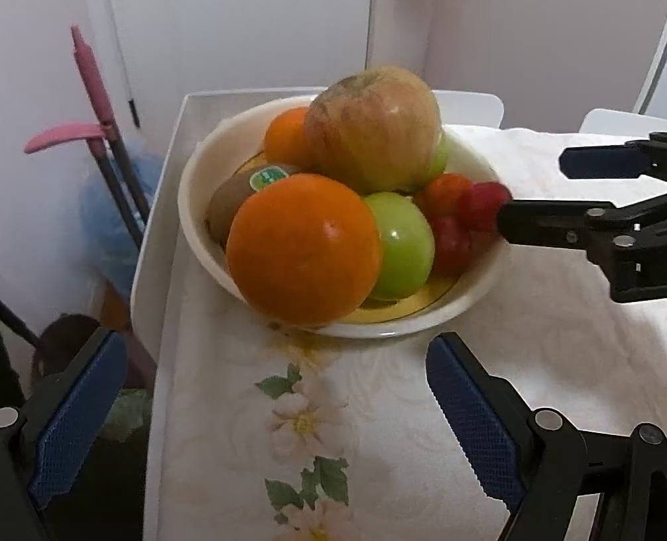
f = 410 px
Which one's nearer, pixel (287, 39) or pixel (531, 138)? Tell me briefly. The closer one is pixel (531, 138).
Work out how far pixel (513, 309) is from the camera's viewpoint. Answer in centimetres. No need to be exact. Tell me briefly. Looks like 23 centimeters.
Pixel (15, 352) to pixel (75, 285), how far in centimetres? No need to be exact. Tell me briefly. That's roughly 35 centimeters.
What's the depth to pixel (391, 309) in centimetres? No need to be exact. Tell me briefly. Looks like 21 centimeters.
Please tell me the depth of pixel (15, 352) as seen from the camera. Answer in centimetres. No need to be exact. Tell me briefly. 57 centimeters or so.
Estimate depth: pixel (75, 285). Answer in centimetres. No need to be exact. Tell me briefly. It's 89 centimeters away.
